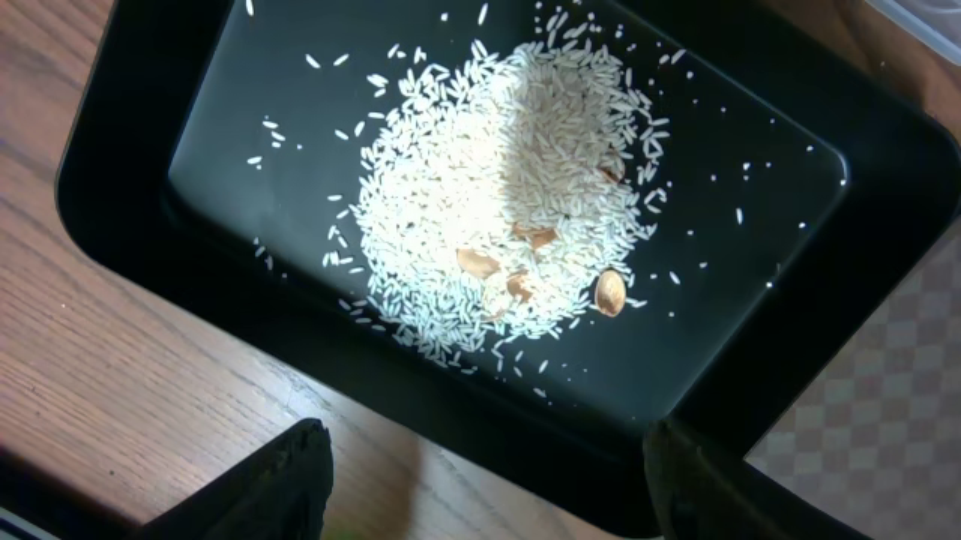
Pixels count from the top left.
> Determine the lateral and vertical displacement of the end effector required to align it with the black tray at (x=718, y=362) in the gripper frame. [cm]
10.5 cm right, then 6.0 cm down
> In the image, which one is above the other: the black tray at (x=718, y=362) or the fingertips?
the black tray at (x=718, y=362)
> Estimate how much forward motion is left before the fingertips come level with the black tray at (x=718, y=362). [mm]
approx. 106 mm
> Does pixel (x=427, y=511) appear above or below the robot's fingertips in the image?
below
